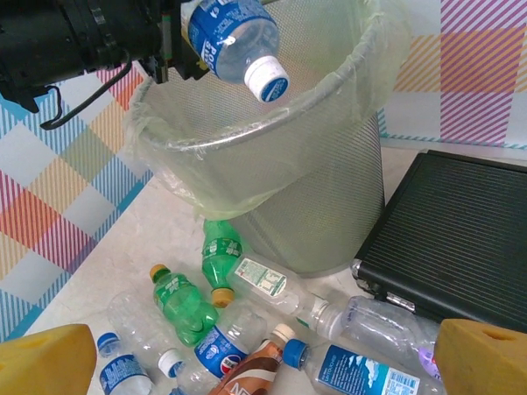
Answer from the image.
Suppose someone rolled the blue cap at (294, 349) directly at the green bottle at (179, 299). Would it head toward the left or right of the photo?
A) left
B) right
A) left
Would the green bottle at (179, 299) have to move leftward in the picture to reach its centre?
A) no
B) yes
A) no
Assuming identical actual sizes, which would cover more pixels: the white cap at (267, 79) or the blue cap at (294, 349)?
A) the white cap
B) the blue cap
A) the white cap
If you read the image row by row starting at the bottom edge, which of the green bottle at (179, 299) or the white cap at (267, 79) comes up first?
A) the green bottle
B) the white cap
A) the green bottle
